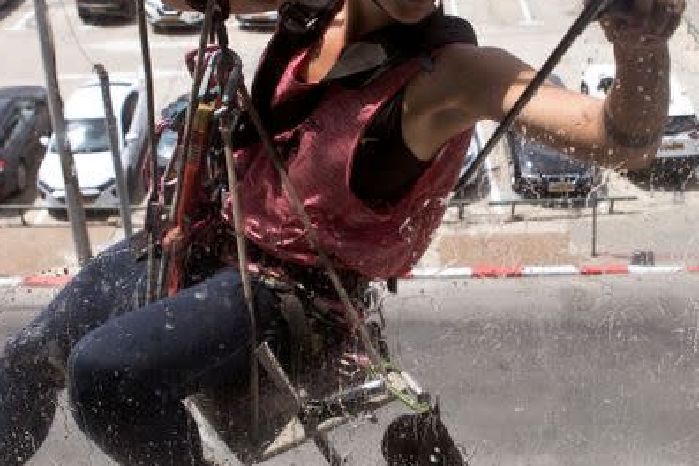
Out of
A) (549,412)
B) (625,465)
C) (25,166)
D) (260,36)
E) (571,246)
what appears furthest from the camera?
(25,166)

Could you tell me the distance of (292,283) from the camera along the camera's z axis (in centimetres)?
128

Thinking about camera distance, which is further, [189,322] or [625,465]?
[625,465]

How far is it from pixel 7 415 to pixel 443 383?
8.09ft

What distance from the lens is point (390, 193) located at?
114 cm

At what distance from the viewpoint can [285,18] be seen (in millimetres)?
1212

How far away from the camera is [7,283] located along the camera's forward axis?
3669 millimetres

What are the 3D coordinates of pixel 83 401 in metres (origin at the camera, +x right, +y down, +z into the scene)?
(-0.34, 0.22, 1.24)

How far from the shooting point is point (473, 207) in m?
4.87

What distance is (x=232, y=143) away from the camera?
3.84 ft

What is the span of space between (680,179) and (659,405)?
0.82m

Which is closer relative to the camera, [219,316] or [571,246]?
[219,316]

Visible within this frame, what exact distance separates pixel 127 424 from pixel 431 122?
0.59m

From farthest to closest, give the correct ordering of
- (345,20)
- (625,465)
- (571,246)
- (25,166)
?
(25,166)
(571,246)
(625,465)
(345,20)

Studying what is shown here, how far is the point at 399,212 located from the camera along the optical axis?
1.17m

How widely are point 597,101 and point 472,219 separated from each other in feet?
13.7

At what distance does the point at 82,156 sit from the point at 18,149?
21.3 inches

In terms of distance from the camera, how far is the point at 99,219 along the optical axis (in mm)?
5708

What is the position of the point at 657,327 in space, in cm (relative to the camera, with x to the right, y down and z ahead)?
(135, 41, 391)

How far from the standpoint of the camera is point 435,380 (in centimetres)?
382

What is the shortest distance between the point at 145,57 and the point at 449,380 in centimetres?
286

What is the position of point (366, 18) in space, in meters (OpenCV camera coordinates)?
(0.02, -0.26, 1.11)

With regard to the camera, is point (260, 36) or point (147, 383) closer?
point (147, 383)
